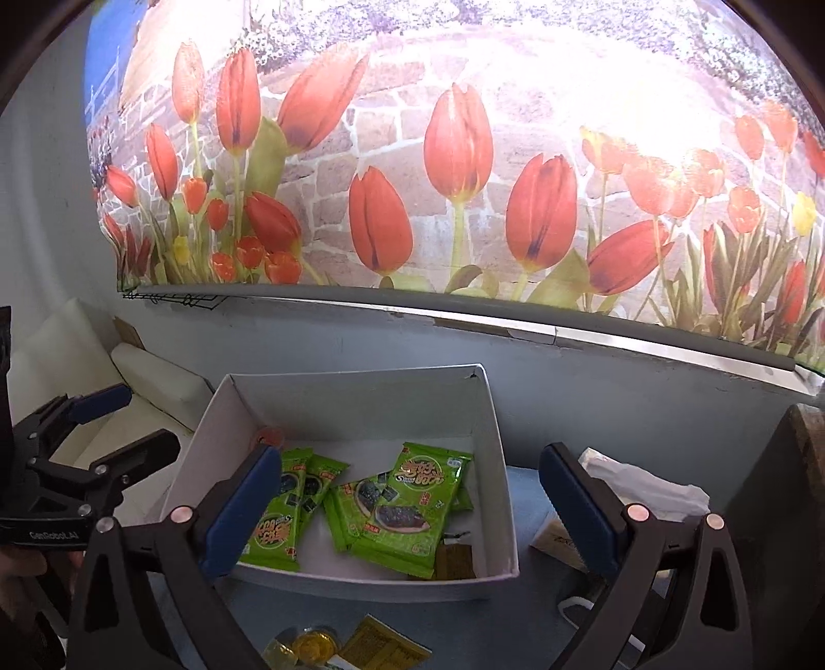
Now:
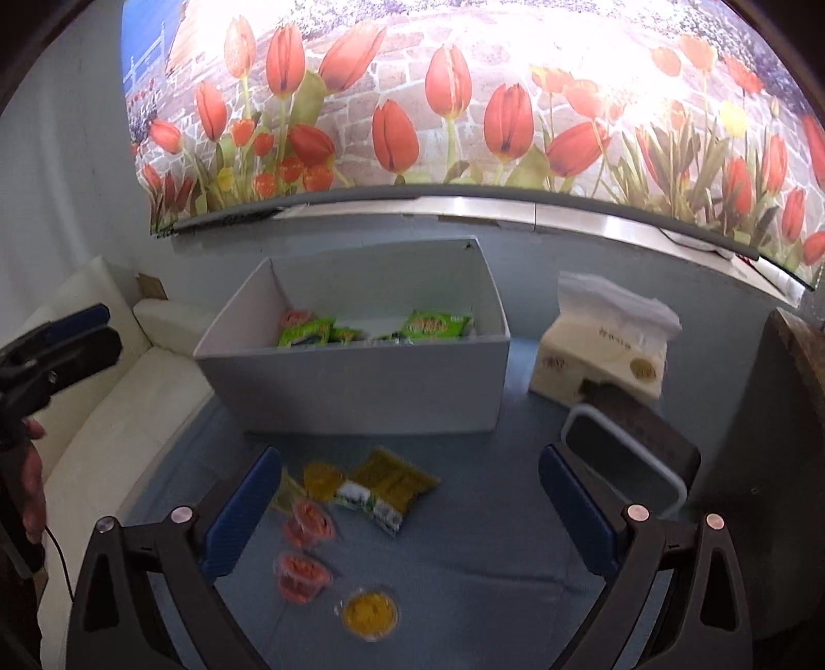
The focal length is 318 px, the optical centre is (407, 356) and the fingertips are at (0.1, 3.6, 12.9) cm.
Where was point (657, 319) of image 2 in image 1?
[686, 507]
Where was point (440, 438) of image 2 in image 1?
[432, 607]
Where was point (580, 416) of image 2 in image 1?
[578, 605]
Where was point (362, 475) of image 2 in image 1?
[352, 651]
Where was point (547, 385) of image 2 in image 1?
[553, 550]
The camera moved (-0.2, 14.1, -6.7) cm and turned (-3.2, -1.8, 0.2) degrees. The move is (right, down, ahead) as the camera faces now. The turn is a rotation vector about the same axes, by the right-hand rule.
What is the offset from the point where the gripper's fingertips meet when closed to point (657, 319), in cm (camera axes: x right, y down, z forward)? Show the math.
Match in image 1: (686, 507)
Lens distortion: too large to triangulate
Depth ~ 21.6 cm
Right of the camera ~ 22.2 cm
Down from the camera ~ -3.2 cm
Offset = (right, down, depth) - fingertips = (22.2, -3.2, 21.6) - (0.1, 3.6, 12.9) = (22.1, -6.8, 8.7) cm
Would closing now pinch that exact spot? no
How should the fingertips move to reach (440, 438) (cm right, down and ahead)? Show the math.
Match in image 1: (432, 607)
Lens distortion: too large to triangulate
Depth ~ 30.8 cm
Right of the camera ~ 3.3 cm
Down from the camera ~ 8.2 cm
Offset = (right, down, depth) - fingertips = (3.3, 8.2, 30.8) - (0.1, 3.6, 12.9) = (3.2, 4.6, 17.9) cm
Would closing now pinch that exact spot? no
